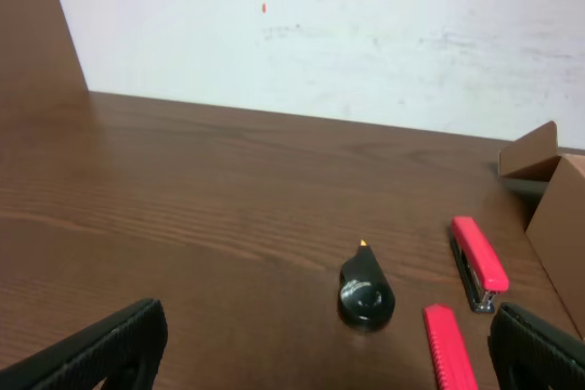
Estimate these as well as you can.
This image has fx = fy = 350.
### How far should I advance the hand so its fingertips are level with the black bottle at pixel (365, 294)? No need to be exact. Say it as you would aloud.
One hundred forty-five millimetres

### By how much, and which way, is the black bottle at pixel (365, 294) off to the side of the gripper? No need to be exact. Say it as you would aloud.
Thirty-two millimetres to the right

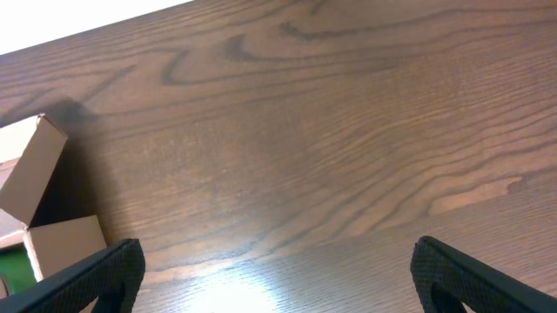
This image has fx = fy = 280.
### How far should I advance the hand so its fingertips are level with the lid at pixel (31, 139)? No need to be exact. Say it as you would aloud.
Two hundred ten millimetres

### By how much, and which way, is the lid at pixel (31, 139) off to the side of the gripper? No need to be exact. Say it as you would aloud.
Two hundred sixty-seven millimetres to the left

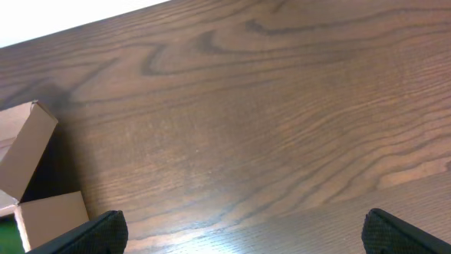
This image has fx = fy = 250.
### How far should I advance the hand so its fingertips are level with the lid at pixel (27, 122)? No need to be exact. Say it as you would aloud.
Two hundred eleven millimetres

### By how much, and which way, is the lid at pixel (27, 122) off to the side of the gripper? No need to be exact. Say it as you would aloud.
Two hundred sixty-eight millimetres to the left

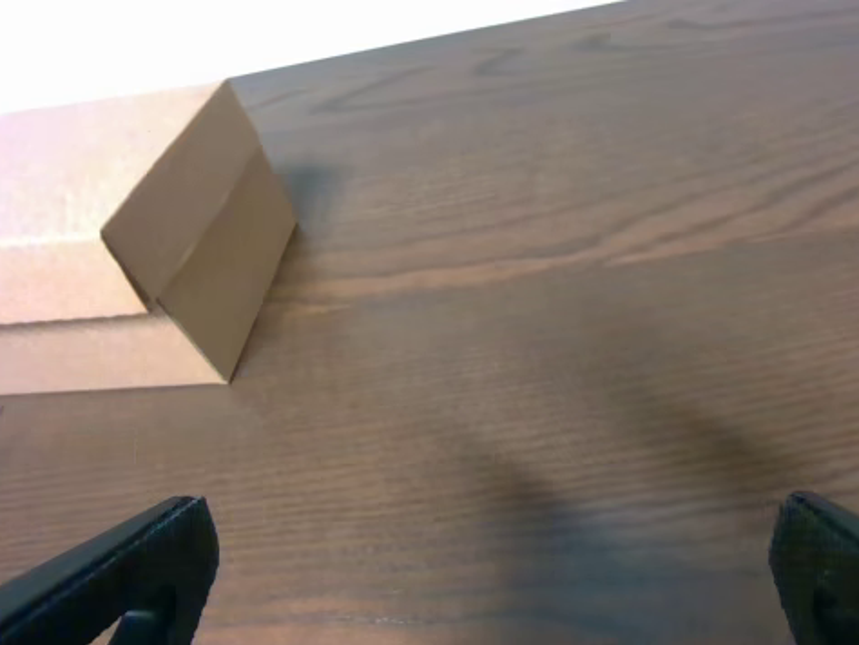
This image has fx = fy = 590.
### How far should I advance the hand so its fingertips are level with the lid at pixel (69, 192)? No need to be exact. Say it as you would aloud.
One hundred seventy-seven millimetres

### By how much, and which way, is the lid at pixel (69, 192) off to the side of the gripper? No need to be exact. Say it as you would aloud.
One hundred eighty-one millimetres to the left

